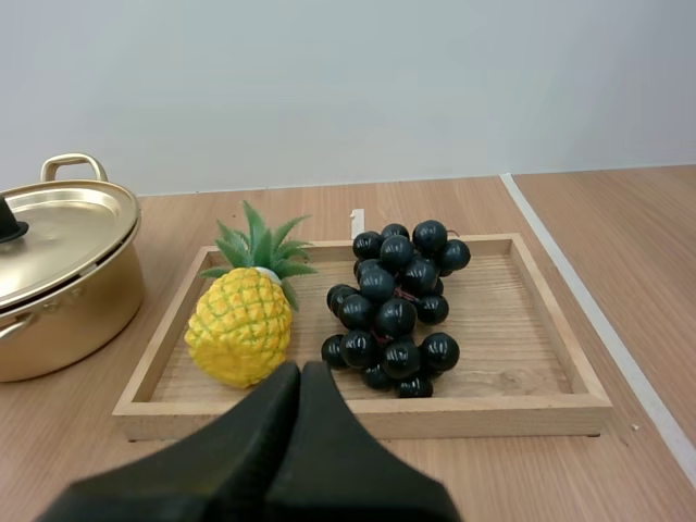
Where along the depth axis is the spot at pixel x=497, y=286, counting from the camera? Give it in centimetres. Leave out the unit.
31.1
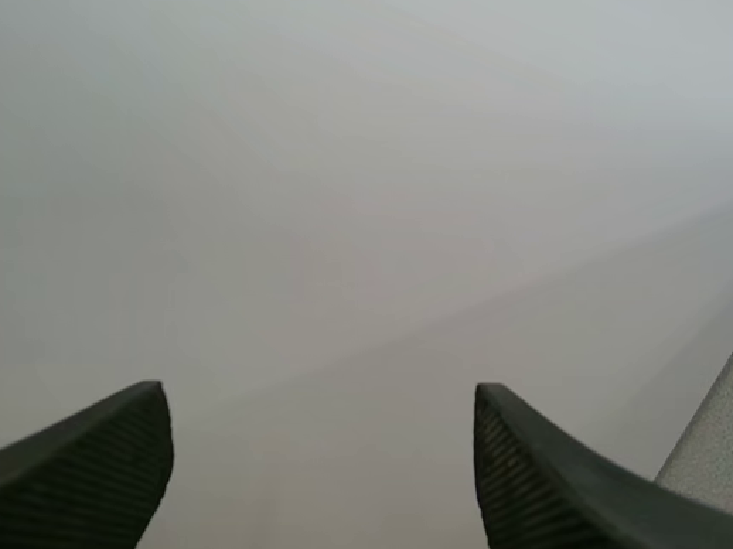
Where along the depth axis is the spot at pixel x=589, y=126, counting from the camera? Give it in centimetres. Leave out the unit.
33.7
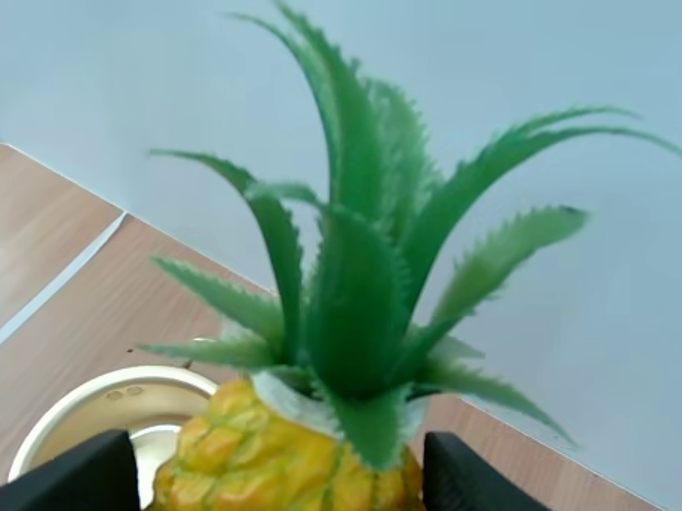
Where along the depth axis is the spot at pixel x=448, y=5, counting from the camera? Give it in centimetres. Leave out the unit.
25.4
